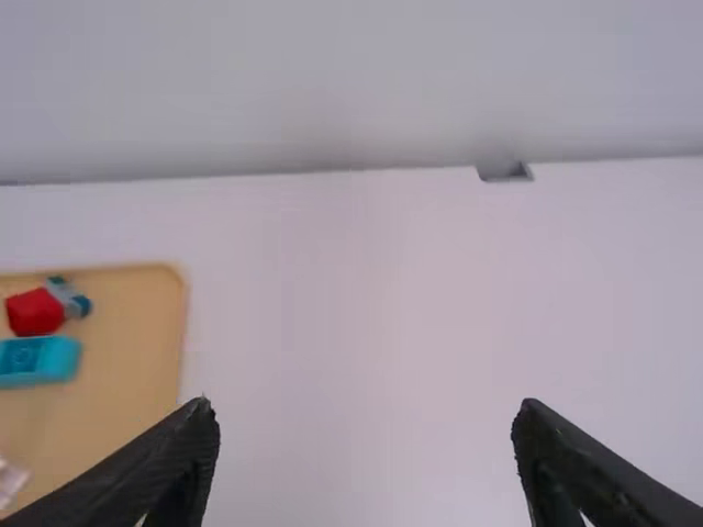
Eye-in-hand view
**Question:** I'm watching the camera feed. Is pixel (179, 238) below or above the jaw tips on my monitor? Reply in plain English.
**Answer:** Pixel (179, 238) appears above the jaw tips in the picture.

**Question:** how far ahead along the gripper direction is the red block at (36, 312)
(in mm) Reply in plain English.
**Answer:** The along-axis distance from the fingertips to the red block at (36, 312) works out to 224 mm.

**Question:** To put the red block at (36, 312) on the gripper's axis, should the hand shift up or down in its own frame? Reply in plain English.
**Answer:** To aim directly at the red block at (36, 312), the end effector must shift, in its own frame, down.

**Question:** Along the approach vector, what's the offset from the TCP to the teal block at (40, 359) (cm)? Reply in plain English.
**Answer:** Looking down the gripper's axis, the fingertips are behind the teal block at (40, 359) by 19.2 cm.

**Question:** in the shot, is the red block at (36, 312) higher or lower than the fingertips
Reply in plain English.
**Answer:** The red block at (36, 312) is higher in the shot.

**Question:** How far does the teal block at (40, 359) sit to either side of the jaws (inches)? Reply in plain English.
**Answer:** Measured left/right from the fingertips, the teal block at (40, 359) sits 9.7 in to the left.

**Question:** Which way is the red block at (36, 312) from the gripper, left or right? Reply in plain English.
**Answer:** To center on the red block at (36, 312), the arm must translate left.

